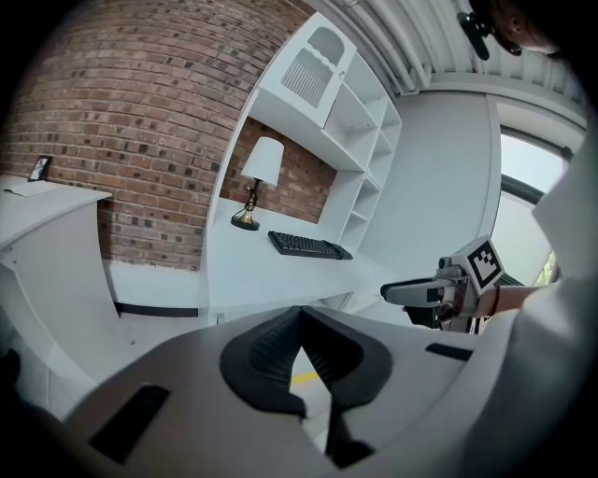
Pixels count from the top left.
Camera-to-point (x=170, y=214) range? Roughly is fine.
0.57 m.
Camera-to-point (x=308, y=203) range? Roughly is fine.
1.01 m.
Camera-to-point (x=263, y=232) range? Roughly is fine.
0.61 m.
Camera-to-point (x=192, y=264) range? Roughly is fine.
0.72 m.
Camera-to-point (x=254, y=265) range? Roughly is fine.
0.32 m.
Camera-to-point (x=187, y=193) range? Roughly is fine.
0.58 m.
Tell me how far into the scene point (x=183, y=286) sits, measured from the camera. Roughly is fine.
0.70 m.
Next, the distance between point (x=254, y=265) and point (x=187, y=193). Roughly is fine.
0.59 m.
